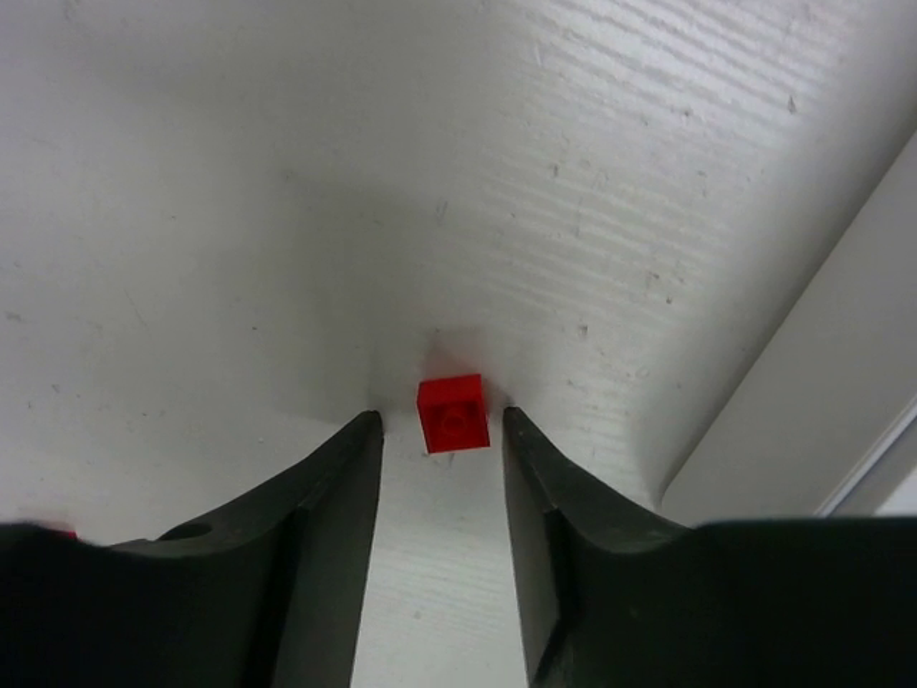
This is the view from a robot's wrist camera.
To grasp the red lego, the gripper must open about 1.6 cm.
